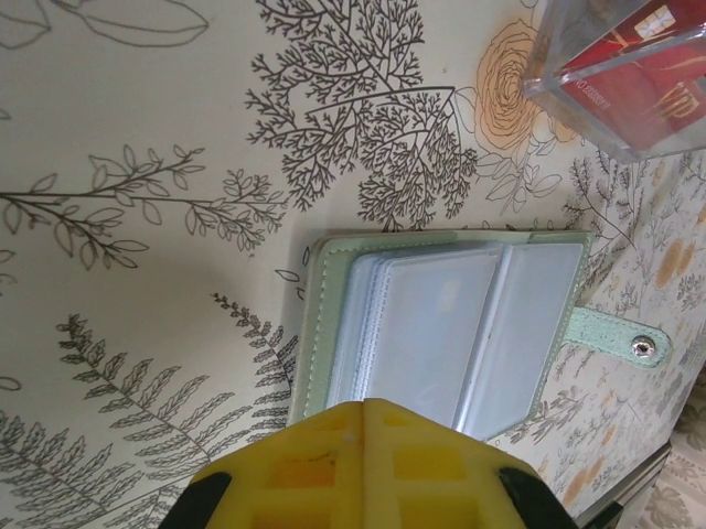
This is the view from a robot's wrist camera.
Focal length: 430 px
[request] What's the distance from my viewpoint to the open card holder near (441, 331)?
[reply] Around 14.1 centimeters.
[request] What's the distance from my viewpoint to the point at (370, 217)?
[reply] Around 12.0 centimeters.
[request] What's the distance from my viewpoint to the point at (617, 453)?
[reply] Around 42.5 centimeters.
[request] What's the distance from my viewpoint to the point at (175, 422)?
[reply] Around 10.3 centimeters.
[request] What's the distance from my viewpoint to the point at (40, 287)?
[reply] Around 7.7 centimeters.
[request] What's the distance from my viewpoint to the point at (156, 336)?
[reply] Around 9.3 centimeters.
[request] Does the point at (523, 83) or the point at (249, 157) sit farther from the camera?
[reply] The point at (523, 83).
